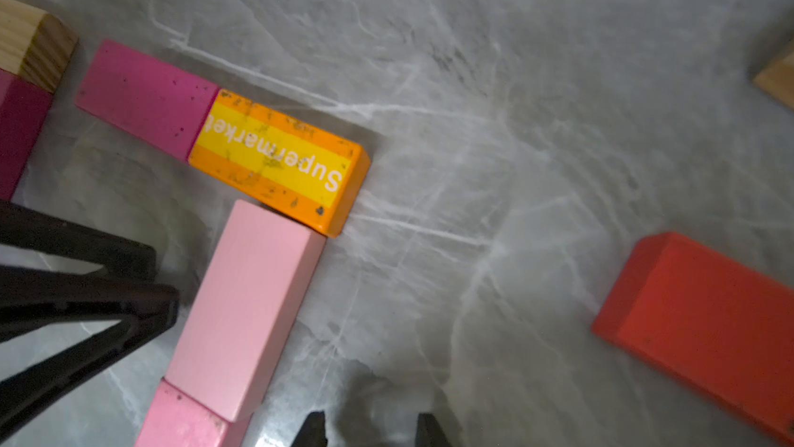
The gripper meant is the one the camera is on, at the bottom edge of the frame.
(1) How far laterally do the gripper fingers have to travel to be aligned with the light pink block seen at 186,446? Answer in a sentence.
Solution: Measured sideways from the fingers, the position of the light pink block seen at 186,446 is 5.8 cm to the left.
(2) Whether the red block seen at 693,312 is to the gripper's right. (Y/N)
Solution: Y.
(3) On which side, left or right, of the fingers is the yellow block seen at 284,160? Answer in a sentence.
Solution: The lateral correction needed for the yellow block seen at 284,160 is to the left.
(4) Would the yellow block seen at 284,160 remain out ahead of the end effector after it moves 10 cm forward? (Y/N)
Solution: N.
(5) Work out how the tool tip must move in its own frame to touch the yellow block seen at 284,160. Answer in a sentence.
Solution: In the end effector's own frame, reaching the yellow block seen at 284,160 takes a move of 2.9 cm to the left, 6.5 cm up and 4.2 cm forward.
